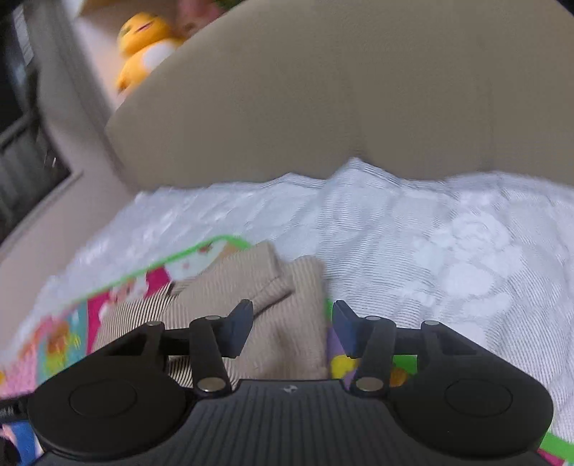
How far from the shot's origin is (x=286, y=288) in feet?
0.725

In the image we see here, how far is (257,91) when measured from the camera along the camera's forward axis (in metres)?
0.385

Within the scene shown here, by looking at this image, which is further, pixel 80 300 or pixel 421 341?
pixel 80 300

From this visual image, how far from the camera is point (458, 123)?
10.20 inches

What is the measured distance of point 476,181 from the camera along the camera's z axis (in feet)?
0.923

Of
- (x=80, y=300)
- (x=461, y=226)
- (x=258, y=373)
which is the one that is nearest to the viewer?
(x=258, y=373)

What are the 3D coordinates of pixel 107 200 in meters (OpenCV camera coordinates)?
(-1.222, -0.283, 1.464)

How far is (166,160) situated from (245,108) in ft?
1.152

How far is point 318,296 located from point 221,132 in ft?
1.330

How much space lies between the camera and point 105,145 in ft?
4.386

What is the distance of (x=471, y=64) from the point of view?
0.201 meters

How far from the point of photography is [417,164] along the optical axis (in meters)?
0.327

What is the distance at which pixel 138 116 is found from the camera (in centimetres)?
60.5

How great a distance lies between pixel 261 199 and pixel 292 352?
0.305 m

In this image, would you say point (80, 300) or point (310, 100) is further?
point (80, 300)

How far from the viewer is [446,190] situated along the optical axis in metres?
0.302

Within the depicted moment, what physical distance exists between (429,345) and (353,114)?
1.104 ft

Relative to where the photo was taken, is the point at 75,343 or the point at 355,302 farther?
the point at 75,343

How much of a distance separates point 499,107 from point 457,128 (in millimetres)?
67

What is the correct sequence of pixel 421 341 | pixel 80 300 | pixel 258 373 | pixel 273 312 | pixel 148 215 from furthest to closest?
pixel 148 215 > pixel 80 300 > pixel 273 312 > pixel 258 373 > pixel 421 341

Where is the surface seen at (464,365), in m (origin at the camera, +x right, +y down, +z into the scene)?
(0.047, 0.033, 0.056)

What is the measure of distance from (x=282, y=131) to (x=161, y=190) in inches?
20.37

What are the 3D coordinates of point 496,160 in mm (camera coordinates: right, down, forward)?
(261, -105, 255)
